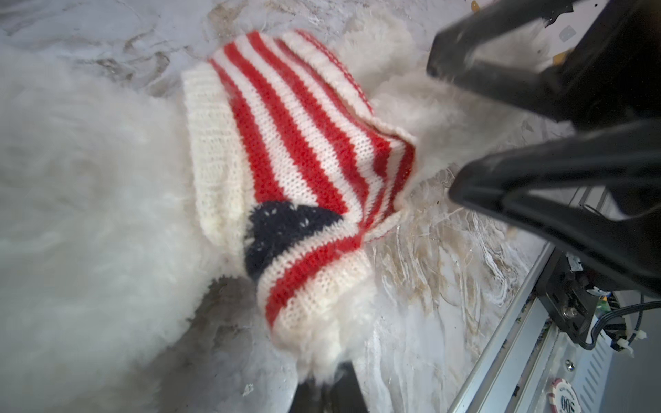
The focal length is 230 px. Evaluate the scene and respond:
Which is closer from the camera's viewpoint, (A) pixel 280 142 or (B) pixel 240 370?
(A) pixel 280 142

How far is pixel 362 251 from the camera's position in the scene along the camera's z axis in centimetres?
8.5

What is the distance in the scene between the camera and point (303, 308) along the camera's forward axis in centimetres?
7.1

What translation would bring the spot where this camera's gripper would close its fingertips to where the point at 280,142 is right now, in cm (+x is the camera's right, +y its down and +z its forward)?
(-1.8, -7.9, 0.0)

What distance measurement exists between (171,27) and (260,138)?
19.2 cm

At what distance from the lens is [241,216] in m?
0.086

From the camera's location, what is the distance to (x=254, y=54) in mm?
122

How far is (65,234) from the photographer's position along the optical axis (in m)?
0.064

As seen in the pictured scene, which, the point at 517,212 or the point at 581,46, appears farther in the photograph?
the point at 581,46

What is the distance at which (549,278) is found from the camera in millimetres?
268

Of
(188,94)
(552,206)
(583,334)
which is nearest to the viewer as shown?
(552,206)

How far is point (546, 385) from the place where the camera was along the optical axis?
22.7cm

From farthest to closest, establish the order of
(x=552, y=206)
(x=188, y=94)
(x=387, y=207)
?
1. (x=387, y=207)
2. (x=188, y=94)
3. (x=552, y=206)

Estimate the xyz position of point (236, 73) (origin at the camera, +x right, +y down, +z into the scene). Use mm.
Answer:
(-41, -62, 108)

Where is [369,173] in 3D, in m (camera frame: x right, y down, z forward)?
(0.020, -0.019, 0.105)

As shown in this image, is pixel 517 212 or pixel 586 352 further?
pixel 586 352

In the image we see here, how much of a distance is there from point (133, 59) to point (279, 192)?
0.621 ft

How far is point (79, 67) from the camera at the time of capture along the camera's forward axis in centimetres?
16.2

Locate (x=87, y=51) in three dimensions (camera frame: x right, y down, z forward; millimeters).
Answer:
(-171, -112, 168)

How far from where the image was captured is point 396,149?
107 mm

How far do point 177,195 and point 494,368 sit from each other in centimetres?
28.0

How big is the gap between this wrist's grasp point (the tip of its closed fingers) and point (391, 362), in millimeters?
110

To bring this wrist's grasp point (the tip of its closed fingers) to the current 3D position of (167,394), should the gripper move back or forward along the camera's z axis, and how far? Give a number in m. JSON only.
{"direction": "forward", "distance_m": 0.032}

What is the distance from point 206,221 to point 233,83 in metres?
0.060

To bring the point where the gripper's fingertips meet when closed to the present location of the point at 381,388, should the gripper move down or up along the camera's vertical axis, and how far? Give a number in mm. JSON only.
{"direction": "down", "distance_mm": 65}

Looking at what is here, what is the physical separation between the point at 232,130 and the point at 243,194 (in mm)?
25

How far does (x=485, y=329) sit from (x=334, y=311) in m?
0.225
